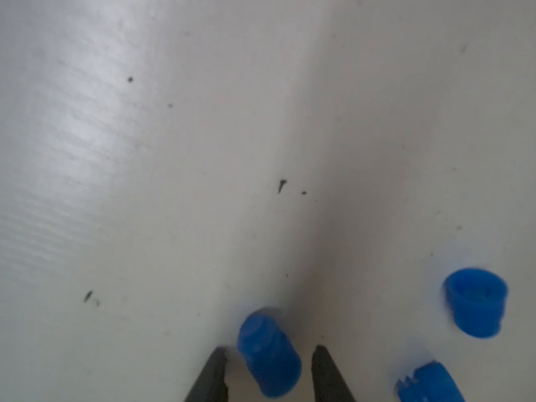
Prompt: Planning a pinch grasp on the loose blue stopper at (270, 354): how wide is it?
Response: 1.6 cm

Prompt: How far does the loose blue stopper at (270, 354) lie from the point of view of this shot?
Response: 8.4 cm

